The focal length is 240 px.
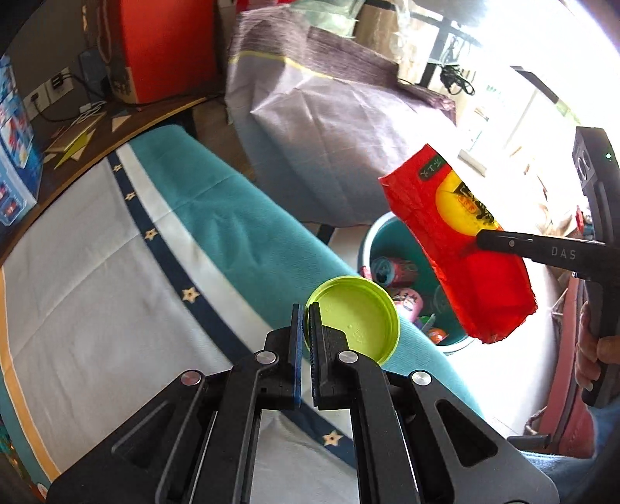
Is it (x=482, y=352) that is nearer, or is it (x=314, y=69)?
(x=314, y=69)

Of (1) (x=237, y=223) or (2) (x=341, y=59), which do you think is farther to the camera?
(2) (x=341, y=59)

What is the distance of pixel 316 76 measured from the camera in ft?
1.469

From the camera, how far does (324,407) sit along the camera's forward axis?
0.209 feet

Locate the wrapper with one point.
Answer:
(457, 240)

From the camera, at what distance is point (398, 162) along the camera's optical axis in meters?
0.370

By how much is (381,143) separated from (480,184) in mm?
1383

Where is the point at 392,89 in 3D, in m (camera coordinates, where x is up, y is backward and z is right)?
(0.439, -0.503, 0.243)

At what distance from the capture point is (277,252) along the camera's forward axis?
23.5cm

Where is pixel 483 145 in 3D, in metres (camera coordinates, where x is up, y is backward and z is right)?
(0.759, -1.207, 1.285)

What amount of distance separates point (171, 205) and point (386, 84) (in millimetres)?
637

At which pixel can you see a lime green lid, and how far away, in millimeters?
(357, 320), 128 millimeters

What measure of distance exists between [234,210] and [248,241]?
45 mm

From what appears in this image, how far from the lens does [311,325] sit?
100mm

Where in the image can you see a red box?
(167, 43)

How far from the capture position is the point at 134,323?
179 millimetres

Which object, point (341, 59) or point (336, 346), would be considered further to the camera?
point (341, 59)

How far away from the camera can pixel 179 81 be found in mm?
358

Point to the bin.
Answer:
[374, 239]

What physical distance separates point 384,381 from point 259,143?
47.0cm

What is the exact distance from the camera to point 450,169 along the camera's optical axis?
0.194m
